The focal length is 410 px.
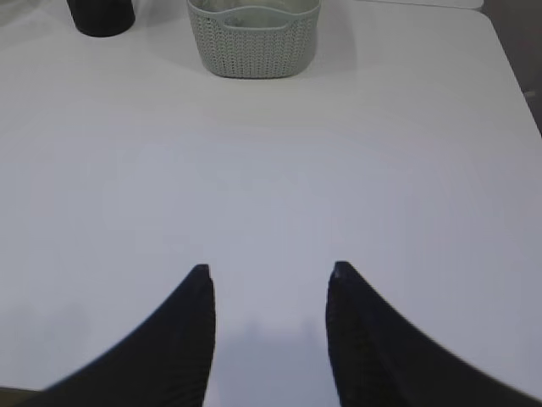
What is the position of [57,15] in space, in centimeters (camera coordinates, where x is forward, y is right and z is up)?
(57.5, -29.6, 23.6)

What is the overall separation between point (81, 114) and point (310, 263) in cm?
30.1

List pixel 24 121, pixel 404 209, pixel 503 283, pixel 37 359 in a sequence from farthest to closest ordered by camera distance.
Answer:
1. pixel 24 121
2. pixel 404 209
3. pixel 503 283
4. pixel 37 359

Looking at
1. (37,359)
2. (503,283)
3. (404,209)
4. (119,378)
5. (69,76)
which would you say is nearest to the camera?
(119,378)

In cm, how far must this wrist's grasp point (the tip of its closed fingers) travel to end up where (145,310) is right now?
24.9

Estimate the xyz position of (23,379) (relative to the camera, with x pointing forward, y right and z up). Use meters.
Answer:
(0.303, -0.181, -0.139)

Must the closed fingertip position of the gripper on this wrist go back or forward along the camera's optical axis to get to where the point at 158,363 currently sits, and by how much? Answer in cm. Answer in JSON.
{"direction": "back", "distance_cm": 5.0}

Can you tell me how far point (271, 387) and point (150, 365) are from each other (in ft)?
0.87

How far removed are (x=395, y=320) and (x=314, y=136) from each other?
385mm

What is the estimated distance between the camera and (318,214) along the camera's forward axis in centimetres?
39.9

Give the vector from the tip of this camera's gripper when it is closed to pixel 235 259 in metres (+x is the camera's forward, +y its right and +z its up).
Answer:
(0.246, -0.032, -0.038)

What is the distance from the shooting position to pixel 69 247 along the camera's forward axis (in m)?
0.37

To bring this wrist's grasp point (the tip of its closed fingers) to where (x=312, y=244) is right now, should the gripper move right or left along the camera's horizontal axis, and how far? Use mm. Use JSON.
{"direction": "right", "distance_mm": 37}

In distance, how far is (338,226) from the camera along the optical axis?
39.2 centimetres

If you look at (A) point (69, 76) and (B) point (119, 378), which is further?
(A) point (69, 76)

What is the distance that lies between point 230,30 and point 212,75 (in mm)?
82

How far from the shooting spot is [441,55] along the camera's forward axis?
0.56 metres

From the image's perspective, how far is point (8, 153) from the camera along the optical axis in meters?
0.42

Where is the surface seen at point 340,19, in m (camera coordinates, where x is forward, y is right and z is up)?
(0.602, 0.097, 0.241)

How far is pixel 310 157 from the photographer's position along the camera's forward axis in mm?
443

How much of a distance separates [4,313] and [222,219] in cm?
18.8

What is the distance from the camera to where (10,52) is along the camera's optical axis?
522 mm

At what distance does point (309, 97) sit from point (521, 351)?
0.33 m

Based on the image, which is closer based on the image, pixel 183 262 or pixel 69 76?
pixel 183 262

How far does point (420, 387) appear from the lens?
64mm

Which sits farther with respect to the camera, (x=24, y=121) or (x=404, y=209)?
(x=24, y=121)

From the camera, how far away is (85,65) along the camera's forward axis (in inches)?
20.26
